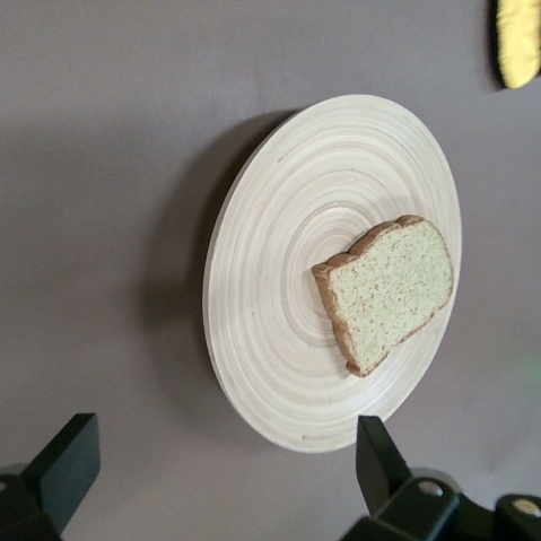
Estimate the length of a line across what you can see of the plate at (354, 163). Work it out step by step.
Physical size ≈ 30.2 cm
Opposite edges: (285, 447), (378, 97)
Apparent size = √((378 - 285)² + (447 - 97)²) = 362 px
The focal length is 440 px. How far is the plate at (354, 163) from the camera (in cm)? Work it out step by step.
Distance = focal length · physical size / apparent size = 440 · 30.2 / 362 = 36.7 cm
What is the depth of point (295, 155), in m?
0.329
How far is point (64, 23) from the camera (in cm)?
24.9
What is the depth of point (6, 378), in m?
0.265
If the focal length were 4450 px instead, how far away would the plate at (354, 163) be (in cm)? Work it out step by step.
Distance = focal length · physical size / apparent size = 4450 · 30.2 / 362 = 371.2 cm
